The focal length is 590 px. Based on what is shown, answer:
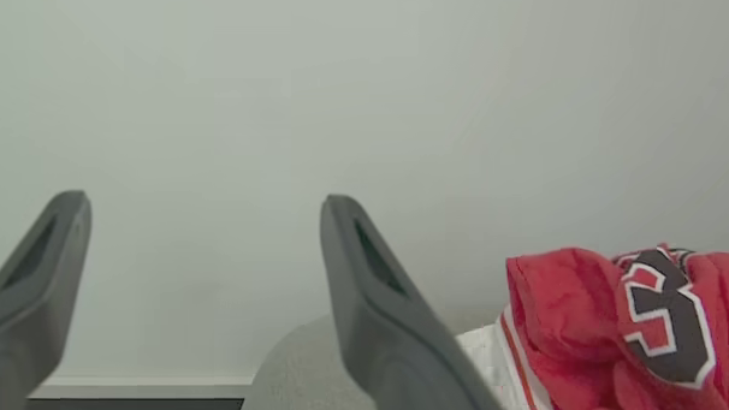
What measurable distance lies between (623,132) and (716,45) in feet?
0.40

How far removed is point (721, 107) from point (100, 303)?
745 millimetres

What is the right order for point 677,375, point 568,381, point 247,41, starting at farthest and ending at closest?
point 247,41 > point 568,381 > point 677,375

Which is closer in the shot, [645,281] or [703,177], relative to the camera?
[645,281]

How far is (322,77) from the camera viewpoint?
2.061 feet

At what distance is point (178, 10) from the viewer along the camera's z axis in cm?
56.6

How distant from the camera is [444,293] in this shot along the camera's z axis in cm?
77.7

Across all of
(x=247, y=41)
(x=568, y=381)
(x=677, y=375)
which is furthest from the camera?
(x=247, y=41)

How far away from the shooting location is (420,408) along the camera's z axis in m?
0.07

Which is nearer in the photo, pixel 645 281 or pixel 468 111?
pixel 645 281

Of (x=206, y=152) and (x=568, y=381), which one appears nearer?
(x=568, y=381)

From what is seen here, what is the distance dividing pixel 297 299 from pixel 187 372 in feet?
0.60

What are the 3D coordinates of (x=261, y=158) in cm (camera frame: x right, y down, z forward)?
(-11.8, -5.3, 65.3)

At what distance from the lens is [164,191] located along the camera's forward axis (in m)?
0.65

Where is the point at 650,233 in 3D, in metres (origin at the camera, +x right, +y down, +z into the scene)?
(0.322, 0.032, 0.787)

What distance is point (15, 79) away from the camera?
0.56 meters

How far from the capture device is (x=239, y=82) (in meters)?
0.61

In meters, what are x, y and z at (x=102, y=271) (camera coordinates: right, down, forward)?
(-0.321, 0.084, 0.671)

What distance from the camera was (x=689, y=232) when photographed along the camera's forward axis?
797 mm

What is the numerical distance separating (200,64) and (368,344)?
1.847ft

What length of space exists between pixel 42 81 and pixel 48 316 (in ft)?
1.95

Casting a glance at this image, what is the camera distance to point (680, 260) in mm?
334

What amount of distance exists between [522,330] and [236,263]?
1.350ft
